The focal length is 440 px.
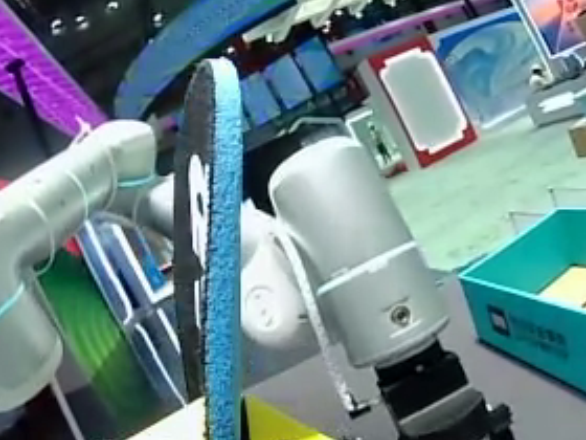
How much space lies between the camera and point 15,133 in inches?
257.63

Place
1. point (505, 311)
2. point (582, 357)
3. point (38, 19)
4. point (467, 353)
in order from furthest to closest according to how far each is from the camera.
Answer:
point (38, 19), point (467, 353), point (505, 311), point (582, 357)

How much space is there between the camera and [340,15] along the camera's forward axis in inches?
319.74

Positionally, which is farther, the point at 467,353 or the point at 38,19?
the point at 38,19

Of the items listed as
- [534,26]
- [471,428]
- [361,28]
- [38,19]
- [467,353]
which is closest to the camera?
[471,428]

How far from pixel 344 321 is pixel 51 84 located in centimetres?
822.4

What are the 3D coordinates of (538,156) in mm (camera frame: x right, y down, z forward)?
(3227, -842, 5121)

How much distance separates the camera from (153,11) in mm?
7081

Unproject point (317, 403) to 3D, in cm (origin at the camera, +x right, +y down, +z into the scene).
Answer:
(5.8, 37.8, 87.1)

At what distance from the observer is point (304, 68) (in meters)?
7.902

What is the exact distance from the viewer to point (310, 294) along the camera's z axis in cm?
34.5

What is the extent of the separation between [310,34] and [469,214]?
5196 mm

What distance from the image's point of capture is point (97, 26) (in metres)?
6.703

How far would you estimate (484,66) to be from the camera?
24.102 feet

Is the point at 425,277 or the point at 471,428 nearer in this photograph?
the point at 471,428

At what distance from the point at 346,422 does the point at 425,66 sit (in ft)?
25.921

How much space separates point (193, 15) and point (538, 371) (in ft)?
25.716

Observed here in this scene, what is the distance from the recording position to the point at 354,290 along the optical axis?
340mm

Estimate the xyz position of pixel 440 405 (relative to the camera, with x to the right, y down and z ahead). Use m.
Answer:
(0.120, 0.142, 0.314)

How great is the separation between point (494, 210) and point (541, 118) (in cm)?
339.1

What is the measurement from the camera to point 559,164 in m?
4.373

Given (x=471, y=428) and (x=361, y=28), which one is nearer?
(x=471, y=428)

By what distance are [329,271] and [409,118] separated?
309.99 inches
